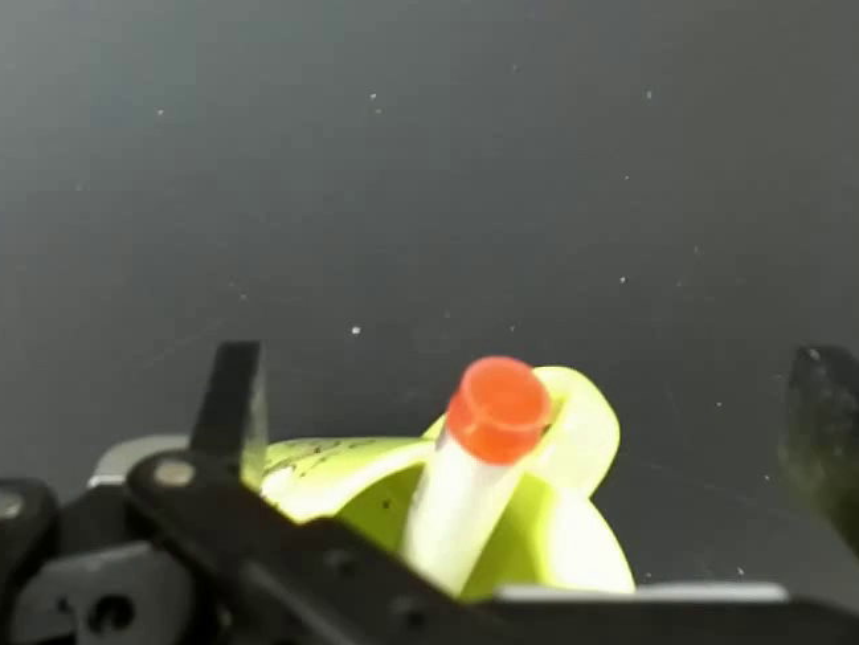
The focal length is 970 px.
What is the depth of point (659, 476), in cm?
32.5
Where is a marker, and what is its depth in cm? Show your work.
Location: (499, 405)
Edges: (435, 452), (513, 491)
Apparent size = √((513 - 435)² + (491 - 452)²) = 87 px
Physical size ≈ 1.6 cm
Depth = focal length × physical size / apparent size = 970 × 1.6 / 87 = 17.8 cm
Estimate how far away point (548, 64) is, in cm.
33.3
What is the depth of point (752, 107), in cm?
36.6
